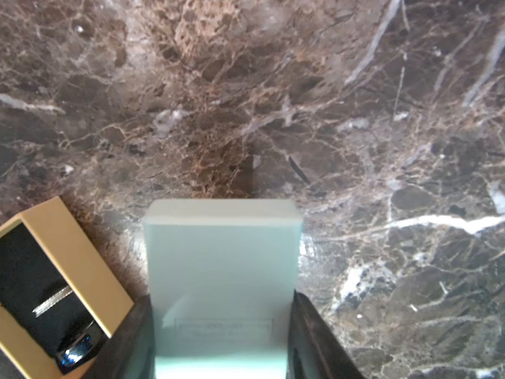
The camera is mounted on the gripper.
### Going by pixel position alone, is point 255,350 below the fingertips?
yes

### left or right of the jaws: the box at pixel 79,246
left

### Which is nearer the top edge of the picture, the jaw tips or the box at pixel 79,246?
the box at pixel 79,246

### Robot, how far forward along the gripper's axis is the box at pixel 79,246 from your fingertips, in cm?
3.2

